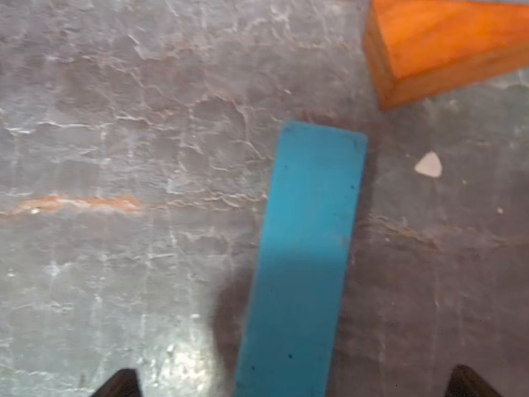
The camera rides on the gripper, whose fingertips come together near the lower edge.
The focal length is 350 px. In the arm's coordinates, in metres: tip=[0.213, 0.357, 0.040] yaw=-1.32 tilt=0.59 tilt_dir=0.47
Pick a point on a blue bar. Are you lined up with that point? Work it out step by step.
Blue bar: pixel (304, 274)
Going straight down, the gripper lands at: (298, 370)
Gap right in the picture ≈ 0.002 m
Gap up in the picture ≈ 0.028 m
Picture right, in the arm's axes = (cos(yaw), sin(yaw)) = (cos(-1.32), sin(-1.32)) = (0.248, -0.969)
Picture up, in the arm's axes = (-sin(yaw), cos(yaw)) = (0.969, 0.248)
Move = gap right × picture right + gap up × picture up = 0.002 × (0.248, -0.969) + 0.028 × (0.969, 0.248) = (0.028, 0.005) m
New position = tip + move = (0.213, 0.357) + (0.028, 0.005) = (0.241, 0.362) m
Length of the move = √(0.028² + 0.005²) = 0.028 m
Lined up (within 0.02 m)? 0.028 ≥ 0.02, so no
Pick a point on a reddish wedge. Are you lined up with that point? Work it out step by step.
Reddish wedge: pixel (459, 44)
Going straight down, the gripper lands at: (298, 370)
Gap right in the picture ≈ 0.048 m
Gap up in the picture ≈ 0.090 m
Picture right, in the arm's axes = (cos(yaw), sin(yaw)) = (cos(-1.32), sin(-1.32)) = (0.248, -0.969)
Picture up, in the arm's axes = (-sin(yaw), cos(yaw)) = (0.969, 0.248)
Move = gap right × picture right + gap up × picture up = 0.048 × (0.248, -0.969) + 0.090 × (0.969, 0.248) = (0.099, -0.024) m
New position = tip + move = (0.213, 0.357) + (0.099, -0.024) = (0.312, 0.333) m
Length of the move = √(0.099² + (-0.024)²) = 0.102 m
Lined up (within 0.02 m)? 0.102 ≥ 0.02, so no
